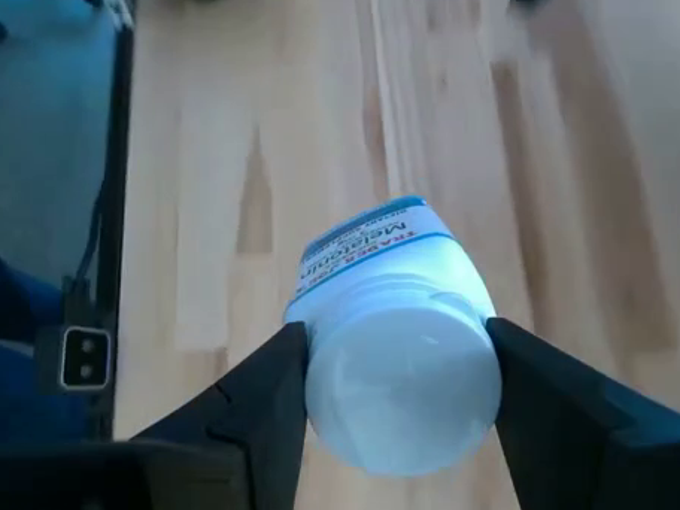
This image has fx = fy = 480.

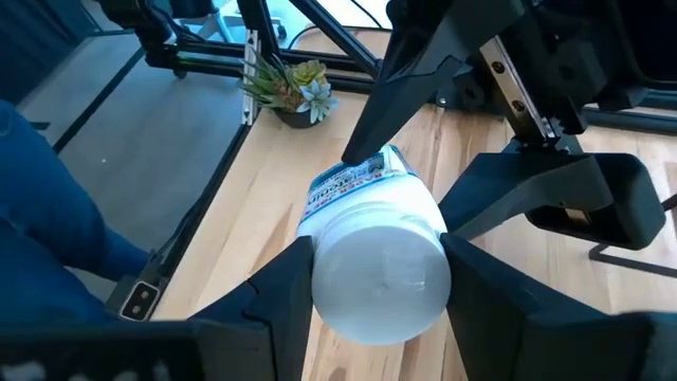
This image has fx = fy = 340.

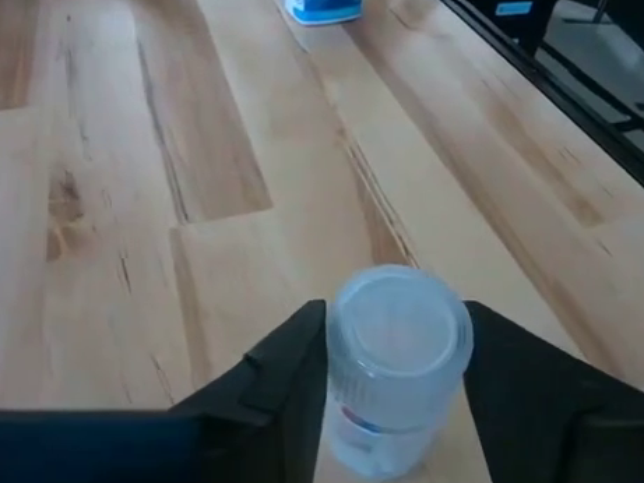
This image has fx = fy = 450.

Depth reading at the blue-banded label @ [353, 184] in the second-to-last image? 4.9 inches
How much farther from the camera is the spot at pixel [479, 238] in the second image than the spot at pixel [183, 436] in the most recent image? 16.5 inches
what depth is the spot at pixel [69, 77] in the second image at 78.3 inches
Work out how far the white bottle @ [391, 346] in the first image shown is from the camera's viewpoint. 3.6 inches
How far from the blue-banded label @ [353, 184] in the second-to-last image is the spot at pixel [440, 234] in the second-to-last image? 1.4 inches
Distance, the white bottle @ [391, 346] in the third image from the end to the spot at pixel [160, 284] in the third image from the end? 13.3 inches
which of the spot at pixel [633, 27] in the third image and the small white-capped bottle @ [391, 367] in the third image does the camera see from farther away The spot at pixel [633, 27] in the third image
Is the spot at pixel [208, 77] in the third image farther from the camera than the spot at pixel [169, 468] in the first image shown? Yes
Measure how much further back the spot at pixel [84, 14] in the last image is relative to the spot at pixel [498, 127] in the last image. 2.5 inches
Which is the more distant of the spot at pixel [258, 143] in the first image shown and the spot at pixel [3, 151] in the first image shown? The spot at pixel [3, 151] in the first image shown
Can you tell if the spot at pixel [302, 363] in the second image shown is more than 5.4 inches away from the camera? No
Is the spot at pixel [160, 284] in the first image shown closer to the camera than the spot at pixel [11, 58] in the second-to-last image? Yes
